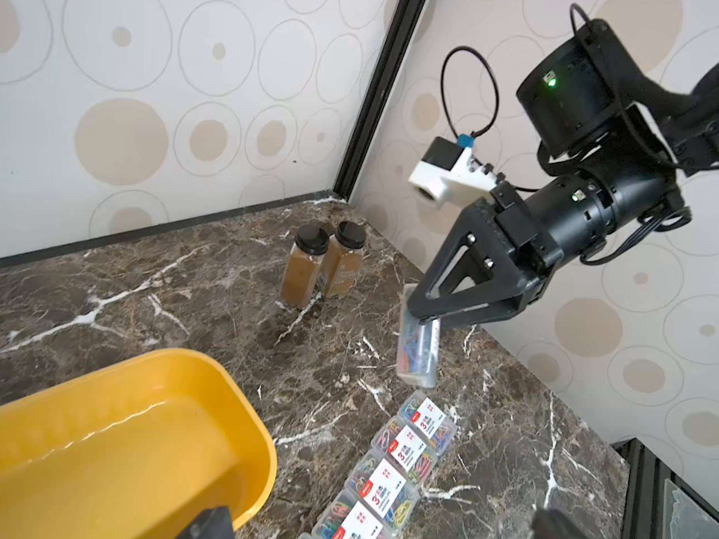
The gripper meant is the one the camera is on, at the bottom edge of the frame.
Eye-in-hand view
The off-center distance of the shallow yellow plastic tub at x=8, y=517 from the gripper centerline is 27.3 cm to the left.
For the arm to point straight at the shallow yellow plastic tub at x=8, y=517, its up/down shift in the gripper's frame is 16.3 cm down.
